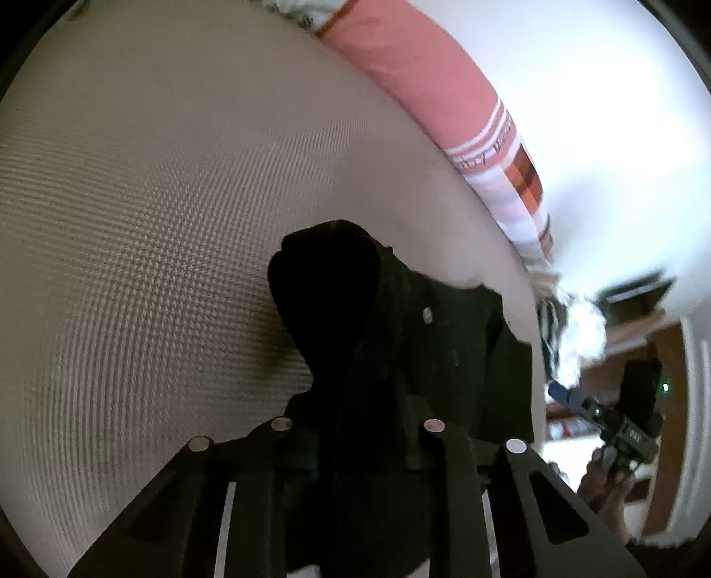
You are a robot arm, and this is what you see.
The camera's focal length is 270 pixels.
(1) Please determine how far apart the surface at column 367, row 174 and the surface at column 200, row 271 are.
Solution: 17.9 cm
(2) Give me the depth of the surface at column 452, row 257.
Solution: 32.6 cm
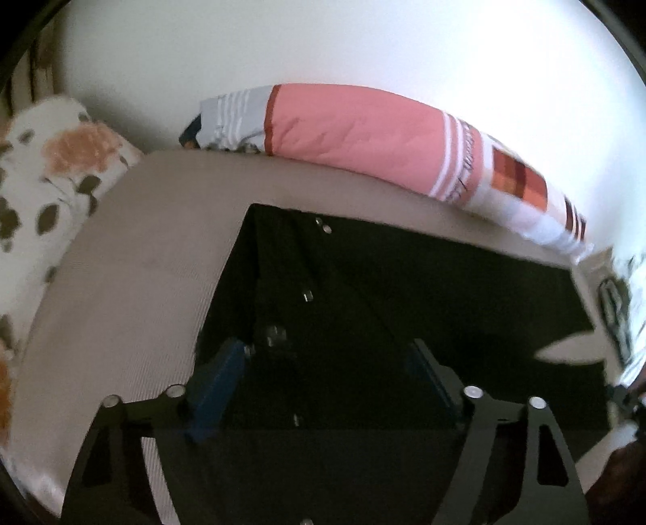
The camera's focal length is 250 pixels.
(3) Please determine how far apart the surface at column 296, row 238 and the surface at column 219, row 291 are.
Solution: 9.8 cm
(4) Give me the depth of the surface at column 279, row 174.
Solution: 34.3 cm
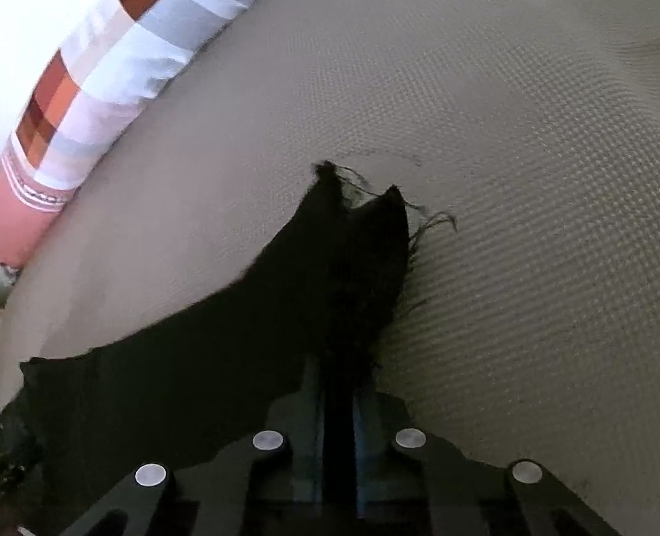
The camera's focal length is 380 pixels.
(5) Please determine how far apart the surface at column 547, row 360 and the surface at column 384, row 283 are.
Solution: 6.6 cm
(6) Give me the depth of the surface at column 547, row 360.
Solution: 10.7 cm
